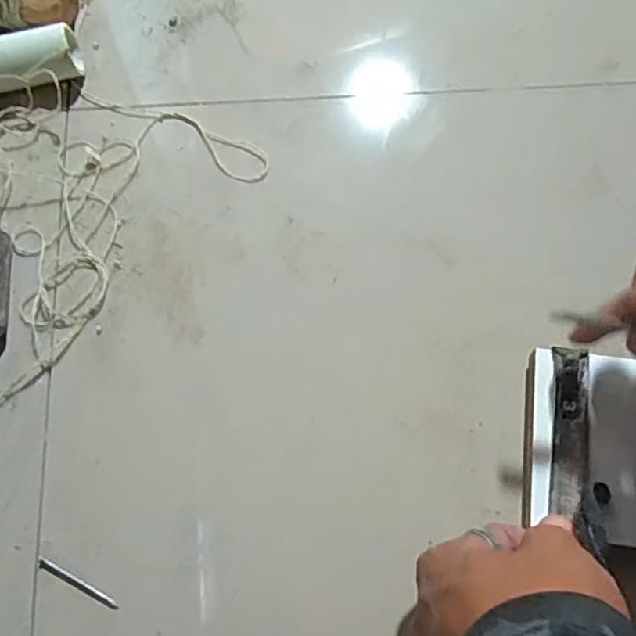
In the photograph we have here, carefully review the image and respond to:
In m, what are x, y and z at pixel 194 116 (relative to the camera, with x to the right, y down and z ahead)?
(-0.081, -0.131, 0.396)

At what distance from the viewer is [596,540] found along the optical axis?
295 millimetres

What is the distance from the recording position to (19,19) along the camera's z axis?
38.9 centimetres

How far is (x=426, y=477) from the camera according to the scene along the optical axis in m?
0.339

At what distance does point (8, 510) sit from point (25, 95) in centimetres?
25.9

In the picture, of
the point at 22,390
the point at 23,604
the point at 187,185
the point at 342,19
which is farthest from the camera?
the point at 342,19

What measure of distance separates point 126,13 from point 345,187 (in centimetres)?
19.7

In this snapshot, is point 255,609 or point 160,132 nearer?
point 255,609

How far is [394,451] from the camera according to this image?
344mm

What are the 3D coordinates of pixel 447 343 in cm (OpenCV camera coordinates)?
(7.5, 1.5, 36.2)

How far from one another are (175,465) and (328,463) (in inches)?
3.38

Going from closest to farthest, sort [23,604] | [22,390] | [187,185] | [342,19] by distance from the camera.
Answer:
[23,604]
[22,390]
[187,185]
[342,19]

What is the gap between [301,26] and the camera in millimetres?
421

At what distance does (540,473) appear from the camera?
328mm

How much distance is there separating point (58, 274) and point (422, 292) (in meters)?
0.221

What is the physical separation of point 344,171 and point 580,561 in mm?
255

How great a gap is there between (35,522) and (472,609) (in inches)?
9.08

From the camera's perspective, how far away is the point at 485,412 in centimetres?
34.9

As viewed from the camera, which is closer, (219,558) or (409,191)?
(219,558)

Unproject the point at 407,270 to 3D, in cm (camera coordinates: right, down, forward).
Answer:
(5.4, -2.8, 37.4)

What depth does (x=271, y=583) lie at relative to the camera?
32.2 cm

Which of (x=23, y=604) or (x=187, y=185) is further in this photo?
(x=187, y=185)

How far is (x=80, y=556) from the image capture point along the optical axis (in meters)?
0.317
